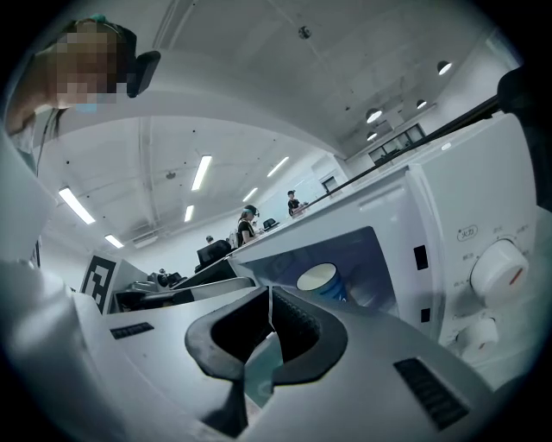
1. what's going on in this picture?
a gripper is in front of an open white appliance with a blue cup inside, in a bright room with a few people around.
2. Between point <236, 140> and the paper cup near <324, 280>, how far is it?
11.8 ft.
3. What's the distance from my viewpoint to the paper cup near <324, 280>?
0.6 ft.
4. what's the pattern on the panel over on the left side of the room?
black and white blocky shapes
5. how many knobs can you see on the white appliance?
two
